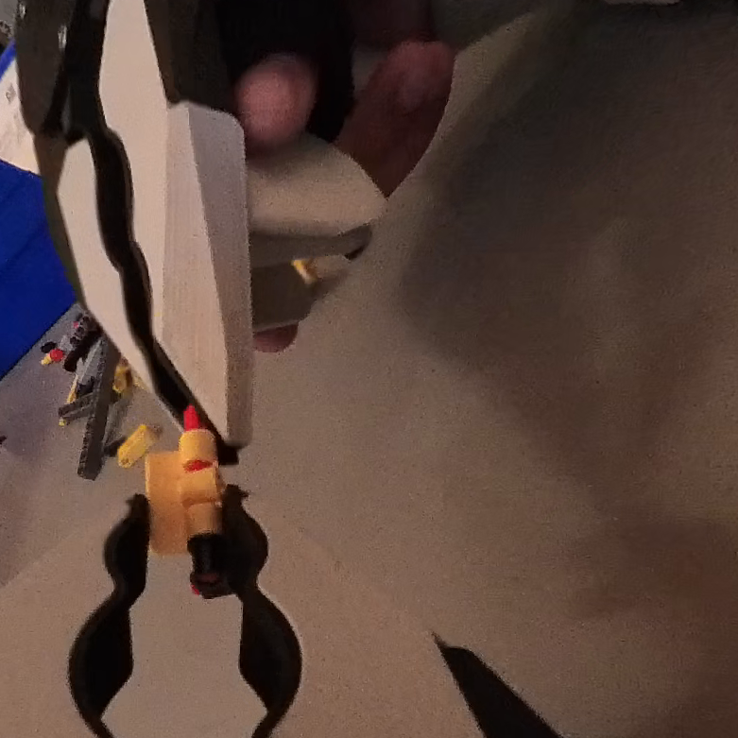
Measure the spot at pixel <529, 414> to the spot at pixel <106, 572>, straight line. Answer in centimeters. about 14.1 cm
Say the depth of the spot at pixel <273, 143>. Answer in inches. about 7.1 in
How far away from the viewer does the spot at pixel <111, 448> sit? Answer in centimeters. about 36.8 cm
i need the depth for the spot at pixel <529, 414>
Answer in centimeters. about 21.8 cm
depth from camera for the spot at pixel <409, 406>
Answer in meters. about 0.249 m
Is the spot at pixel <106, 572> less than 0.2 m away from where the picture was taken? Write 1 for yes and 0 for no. 1
